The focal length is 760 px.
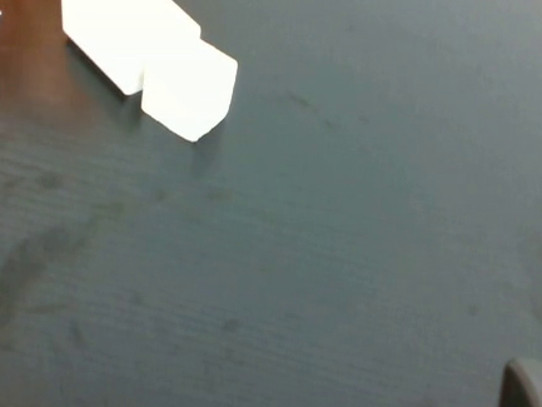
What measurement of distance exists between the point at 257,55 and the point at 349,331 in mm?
163

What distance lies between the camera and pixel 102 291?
295 mm

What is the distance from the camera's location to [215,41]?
399 mm

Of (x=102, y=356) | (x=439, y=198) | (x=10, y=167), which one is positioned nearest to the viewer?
(x=102, y=356)

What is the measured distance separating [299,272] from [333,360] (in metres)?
0.041

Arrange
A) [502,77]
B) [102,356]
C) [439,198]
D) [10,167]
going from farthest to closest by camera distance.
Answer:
[502,77] → [439,198] → [10,167] → [102,356]

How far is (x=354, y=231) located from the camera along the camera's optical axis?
340 millimetres

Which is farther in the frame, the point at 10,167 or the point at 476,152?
the point at 476,152

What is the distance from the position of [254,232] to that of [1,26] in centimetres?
16.5

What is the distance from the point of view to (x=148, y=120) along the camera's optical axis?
35.4cm

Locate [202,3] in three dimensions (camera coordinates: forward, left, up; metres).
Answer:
(0.416, 0.038, 0.109)

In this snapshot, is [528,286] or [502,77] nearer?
[528,286]

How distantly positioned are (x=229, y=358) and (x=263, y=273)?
0.042m

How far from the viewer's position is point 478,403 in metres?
0.301

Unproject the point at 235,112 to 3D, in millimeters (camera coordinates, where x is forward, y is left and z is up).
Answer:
(370, 17, 45)

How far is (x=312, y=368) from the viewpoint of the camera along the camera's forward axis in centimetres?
29.4

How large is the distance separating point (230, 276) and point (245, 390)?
0.162ft

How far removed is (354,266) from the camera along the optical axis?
0.328 metres

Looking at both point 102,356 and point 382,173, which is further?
point 382,173

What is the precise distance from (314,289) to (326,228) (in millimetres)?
33

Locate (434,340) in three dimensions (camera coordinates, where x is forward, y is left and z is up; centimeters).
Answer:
(31.4, -6.7, -5.6)

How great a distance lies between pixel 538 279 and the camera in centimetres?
34.5

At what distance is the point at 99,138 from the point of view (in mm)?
342
